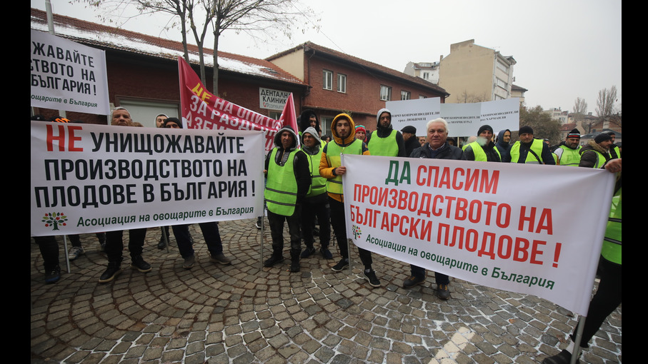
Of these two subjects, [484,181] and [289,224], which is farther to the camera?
[289,224]

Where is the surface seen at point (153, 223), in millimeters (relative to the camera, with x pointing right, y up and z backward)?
(-1971, -486, -3138)

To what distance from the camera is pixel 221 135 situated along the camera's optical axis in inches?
131

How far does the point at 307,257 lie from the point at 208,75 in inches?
459

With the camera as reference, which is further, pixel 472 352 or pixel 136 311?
pixel 136 311

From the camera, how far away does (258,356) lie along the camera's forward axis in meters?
2.11

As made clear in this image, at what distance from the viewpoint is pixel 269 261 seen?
374 cm

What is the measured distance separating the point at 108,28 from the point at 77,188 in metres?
15.0

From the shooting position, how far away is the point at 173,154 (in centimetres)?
317

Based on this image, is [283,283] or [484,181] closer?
[484,181]

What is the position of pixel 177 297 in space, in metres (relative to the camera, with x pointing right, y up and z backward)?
(-1.62, -1.29, -2.98)

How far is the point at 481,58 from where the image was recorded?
38736 mm

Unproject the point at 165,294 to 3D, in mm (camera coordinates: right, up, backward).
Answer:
(-1799, -1279, -3058)

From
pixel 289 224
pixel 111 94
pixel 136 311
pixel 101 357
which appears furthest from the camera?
pixel 111 94

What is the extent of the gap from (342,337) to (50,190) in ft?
10.5

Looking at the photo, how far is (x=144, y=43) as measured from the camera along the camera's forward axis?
42.5 feet

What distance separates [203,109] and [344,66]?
56.0 ft

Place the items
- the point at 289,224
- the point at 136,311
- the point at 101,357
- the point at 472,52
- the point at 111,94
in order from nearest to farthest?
the point at 101,357 → the point at 136,311 → the point at 289,224 → the point at 111,94 → the point at 472,52

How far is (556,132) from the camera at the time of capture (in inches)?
1104

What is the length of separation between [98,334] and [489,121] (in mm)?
9418

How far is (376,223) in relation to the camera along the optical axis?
9.55ft

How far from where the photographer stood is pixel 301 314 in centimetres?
265

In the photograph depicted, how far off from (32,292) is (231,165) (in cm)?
263
